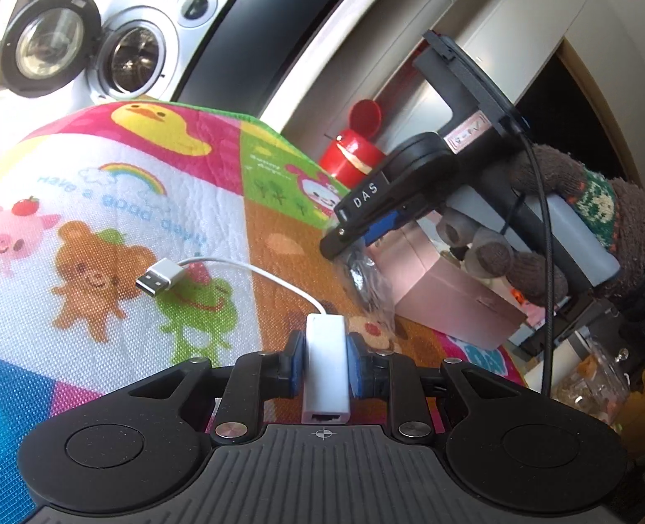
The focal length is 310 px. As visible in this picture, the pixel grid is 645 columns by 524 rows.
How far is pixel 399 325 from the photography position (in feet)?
0.864

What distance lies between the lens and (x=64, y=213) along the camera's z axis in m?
0.125

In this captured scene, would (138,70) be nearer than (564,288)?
No

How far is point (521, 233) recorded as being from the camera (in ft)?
0.535

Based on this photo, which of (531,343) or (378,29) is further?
(531,343)

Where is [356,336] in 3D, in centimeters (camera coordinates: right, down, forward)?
(1.5, 3.3, 13.4)

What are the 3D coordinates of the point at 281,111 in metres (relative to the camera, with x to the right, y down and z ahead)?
(-0.159, -0.578, 1.091)

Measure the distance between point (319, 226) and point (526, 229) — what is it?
0.205 meters

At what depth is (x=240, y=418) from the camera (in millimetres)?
64

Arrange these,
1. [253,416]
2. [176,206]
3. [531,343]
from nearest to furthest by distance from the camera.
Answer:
[253,416], [176,206], [531,343]

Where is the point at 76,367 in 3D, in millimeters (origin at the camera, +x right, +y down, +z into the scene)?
(-92, 39, 84)

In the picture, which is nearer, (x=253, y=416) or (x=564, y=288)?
(x=253, y=416)

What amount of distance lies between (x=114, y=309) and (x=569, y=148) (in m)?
2.413

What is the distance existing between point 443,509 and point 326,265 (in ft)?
0.763

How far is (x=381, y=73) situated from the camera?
1240 millimetres

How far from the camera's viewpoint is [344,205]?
0.192 metres

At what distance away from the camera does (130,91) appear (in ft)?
3.354

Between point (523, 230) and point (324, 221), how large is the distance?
0.216 metres

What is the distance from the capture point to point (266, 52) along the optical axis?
959mm

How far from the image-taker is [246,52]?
0.955m

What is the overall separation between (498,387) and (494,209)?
0.131 m

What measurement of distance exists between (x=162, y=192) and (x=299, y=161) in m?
0.281

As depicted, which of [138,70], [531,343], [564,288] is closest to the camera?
[564,288]
